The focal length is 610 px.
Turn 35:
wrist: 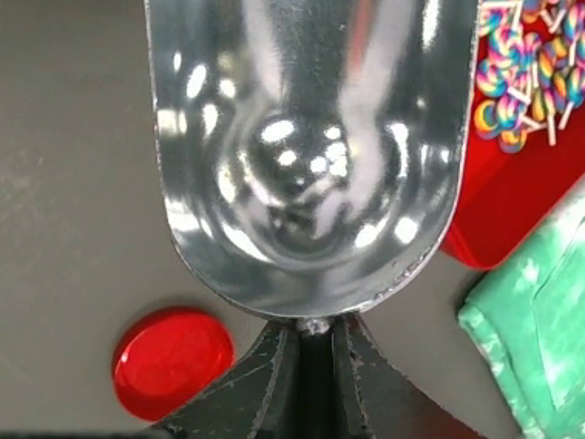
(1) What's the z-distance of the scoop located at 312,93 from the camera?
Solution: Approximately 5 in.
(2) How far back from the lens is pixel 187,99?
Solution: 4 in, roughly.
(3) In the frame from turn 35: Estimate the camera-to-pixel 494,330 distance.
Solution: 17 in, roughly.
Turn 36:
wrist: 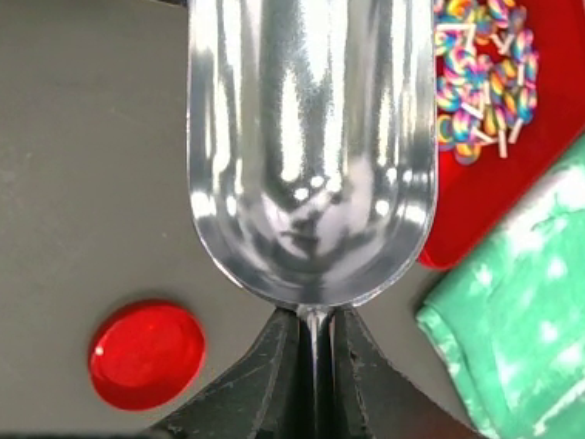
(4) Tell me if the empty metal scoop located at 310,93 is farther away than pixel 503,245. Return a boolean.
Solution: false
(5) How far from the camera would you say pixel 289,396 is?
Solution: Looks like 4 in.
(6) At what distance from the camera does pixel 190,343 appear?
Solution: Pixel 190,343 sits about 14 in away.
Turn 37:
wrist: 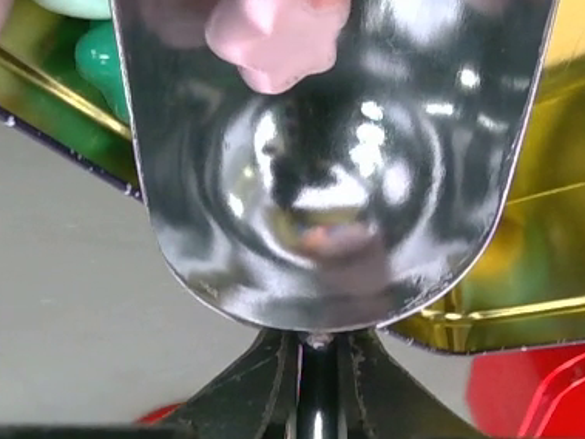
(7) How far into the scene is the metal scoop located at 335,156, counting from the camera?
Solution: It's roughly 4 in from the lens.
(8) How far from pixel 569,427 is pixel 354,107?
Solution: Looks like 13 in.
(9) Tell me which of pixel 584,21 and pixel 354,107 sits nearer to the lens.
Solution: Looks like pixel 354,107.
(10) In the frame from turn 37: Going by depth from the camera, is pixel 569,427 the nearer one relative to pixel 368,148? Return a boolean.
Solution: false
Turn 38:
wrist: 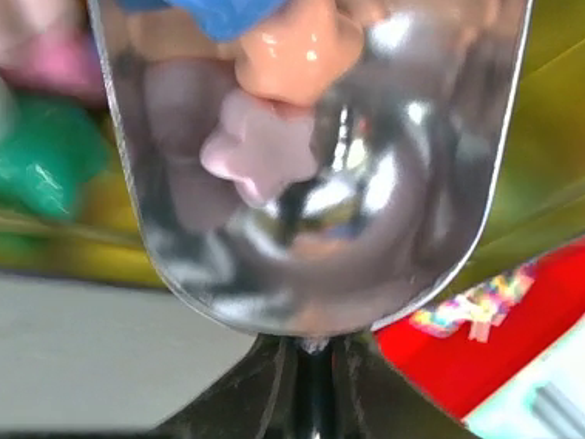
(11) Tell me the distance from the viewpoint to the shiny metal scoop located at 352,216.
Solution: About 4 in from the camera.
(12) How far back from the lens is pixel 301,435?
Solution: The depth is 4 in.
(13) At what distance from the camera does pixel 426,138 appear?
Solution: Its depth is about 4 in.
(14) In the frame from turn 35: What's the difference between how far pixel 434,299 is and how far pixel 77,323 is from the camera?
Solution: 5 in farther.
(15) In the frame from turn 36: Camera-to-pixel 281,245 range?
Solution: 5 in, roughly.
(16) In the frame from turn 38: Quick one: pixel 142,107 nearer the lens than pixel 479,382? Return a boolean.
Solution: true
